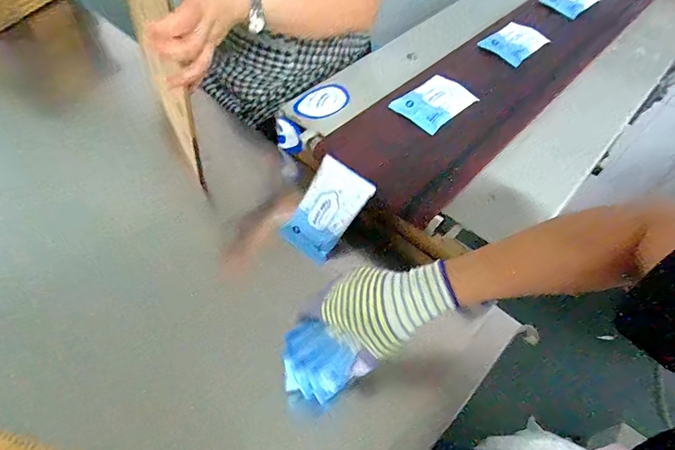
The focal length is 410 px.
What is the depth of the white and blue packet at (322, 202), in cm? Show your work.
Edge pixels: (352, 169), (298, 251)
Physical size ≈ 13.6 cm
Size in pixels = √((352 − 298)² + (251 − 169)²) = 98 px
Distance = focal length × physical size / size in pixels = 410 × 13.6 / 98 = 56.9 cm
